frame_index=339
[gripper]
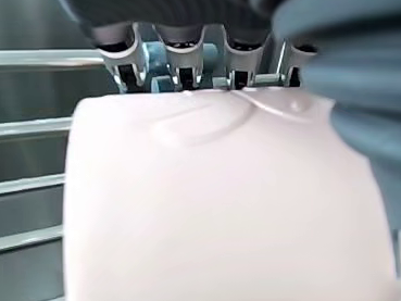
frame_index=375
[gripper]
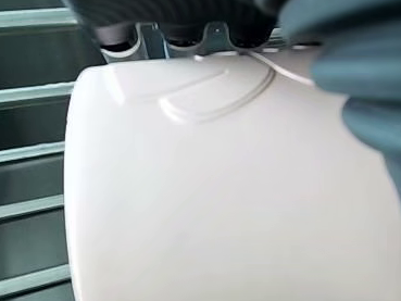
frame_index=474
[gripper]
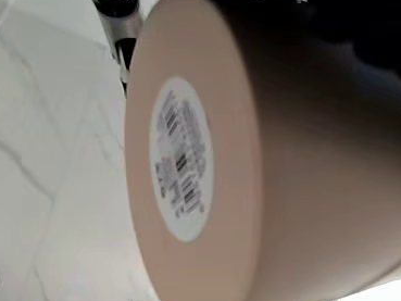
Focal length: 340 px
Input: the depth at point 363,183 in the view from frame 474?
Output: Looks like 6.7 centimetres.
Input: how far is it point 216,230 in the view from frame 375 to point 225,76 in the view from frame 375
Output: About 4.1 centimetres.
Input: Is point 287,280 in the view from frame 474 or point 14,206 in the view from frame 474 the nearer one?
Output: Point 287,280 in the view from frame 474 is the nearer one.
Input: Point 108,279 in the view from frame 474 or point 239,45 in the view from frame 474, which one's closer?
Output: It's point 239,45 in the view from frame 474.
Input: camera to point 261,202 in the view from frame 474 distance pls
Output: Roughly 6.2 centimetres from the viewpoint.
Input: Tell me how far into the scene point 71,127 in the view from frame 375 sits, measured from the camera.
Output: 9.2 centimetres or so.
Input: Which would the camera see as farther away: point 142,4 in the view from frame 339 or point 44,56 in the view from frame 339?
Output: My answer is point 44,56 in the view from frame 339.
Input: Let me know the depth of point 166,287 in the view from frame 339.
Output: 8.5 centimetres.
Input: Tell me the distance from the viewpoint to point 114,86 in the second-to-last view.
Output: Close to 9.2 centimetres.
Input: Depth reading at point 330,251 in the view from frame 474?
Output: Its depth is about 6.8 centimetres.
